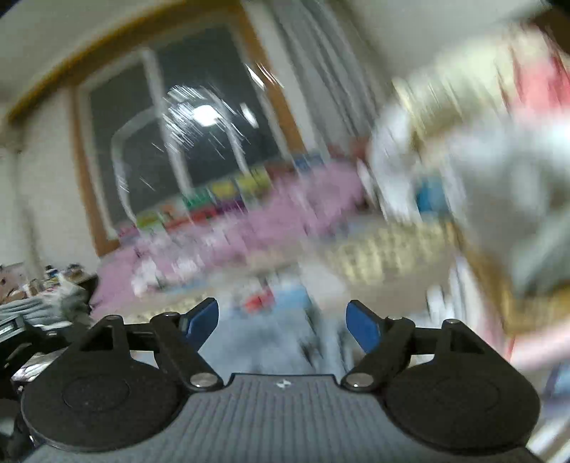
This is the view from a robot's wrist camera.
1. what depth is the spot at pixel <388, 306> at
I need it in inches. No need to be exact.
About 12 inches from the camera.
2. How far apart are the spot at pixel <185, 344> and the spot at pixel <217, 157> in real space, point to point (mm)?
1542 millimeters
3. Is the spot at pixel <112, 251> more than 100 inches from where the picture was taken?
no
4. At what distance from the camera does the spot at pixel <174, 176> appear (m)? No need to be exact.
About 1.49 meters from the camera.
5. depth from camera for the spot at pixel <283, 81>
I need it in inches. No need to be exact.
Depth: 56 inches.
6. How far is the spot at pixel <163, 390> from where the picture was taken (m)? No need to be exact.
0.05 meters, roughly.
